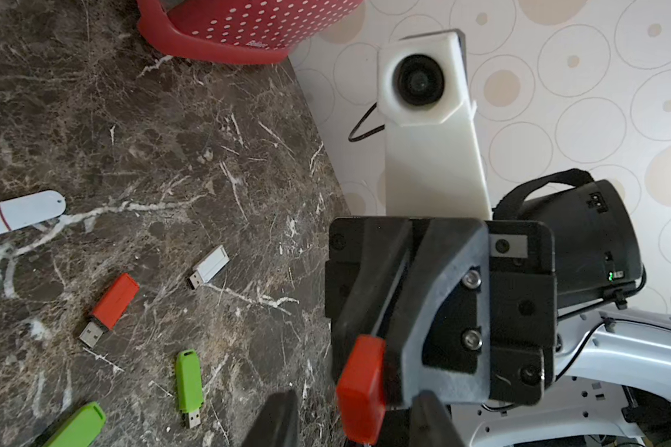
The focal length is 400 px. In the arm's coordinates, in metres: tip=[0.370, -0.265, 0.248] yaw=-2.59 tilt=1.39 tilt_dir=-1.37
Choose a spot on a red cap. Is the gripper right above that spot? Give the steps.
Red cap: pixel (362, 401)
Where the gripper would land: (351, 413)
Gap right in the image ≈ -0.007 m, after correcting for the viewing angle (in raw pixels, the point is right of the landing spot)
Gap up in the image ≈ 0.001 m
Image right, in the arm's axes = (cos(yaw), sin(yaw)) = (cos(-2.59), sin(-2.59)) = (-0.852, -0.524)
Image up, in the arm's axes = (-sin(yaw), cos(yaw)) = (0.524, -0.852)
Move = gap right × image right + gap up × image up = -0.007 × (-0.852, -0.524) + 0.001 × (0.524, -0.852) = (0.006, 0.003) m
Target = tip + move = (0.370, -0.265) + (0.006, 0.003) = (0.376, -0.262) m
Distance to move = √(0.006² + 0.003²) = 0.007 m
Lined up (within 0.02 m)? 0.007 < 0.02, so yes
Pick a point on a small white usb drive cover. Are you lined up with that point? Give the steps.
Small white usb drive cover: pixel (9, 215)
Where the gripper would land: (351, 413)
Gap right in the image ≈ -0.023 m
Gap up in the image ≈ 0.123 m
Image right, in the arm's axes = (cos(yaw), sin(yaw)) = (cos(-2.59), sin(-2.59)) = (-0.852, -0.524)
Image up, in the arm's axes = (-sin(yaw), cos(yaw)) = (0.524, -0.852)
Move = gap right × image right + gap up × image up = -0.023 × (-0.852, -0.524) + 0.123 × (0.524, -0.852) = (0.084, -0.093) m
Target = tip + move = (0.370, -0.265) + (0.084, -0.093) = (0.454, -0.358) m
Distance to move = √(0.084² + (-0.093)²) = 0.125 m
Lined up (within 0.02 m)? 0.125 ≥ 0.02, so no
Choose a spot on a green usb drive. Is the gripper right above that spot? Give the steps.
Green usb drive: pixel (68, 443)
Where the gripper would land: (351, 413)
Gap right in the image ≈ 0.066 m, after correcting for the viewing angle (in raw pixels, the point is left of the landing spot)
Gap up in the image ≈ 0.023 m, after correcting for the viewing angle (in raw pixels, the point is below the landing spot)
Image right, in the arm's axes = (cos(yaw), sin(yaw)) = (cos(-2.59), sin(-2.59)) = (-0.852, -0.524)
Image up, in the arm's axes = (-sin(yaw), cos(yaw)) = (0.524, -0.852)
Move = gap right × image right + gap up × image up = 0.066 × (-0.852, -0.524) + 0.023 × (0.524, -0.852) = (-0.044, -0.054) m
Target = tip + move = (0.370, -0.265) + (-0.044, -0.054) = (0.326, -0.319) m
Distance to move = √((-0.044)² + (-0.054)²) = 0.070 m
Lined up (within 0.02 m)? 0.070 ≥ 0.02, so no
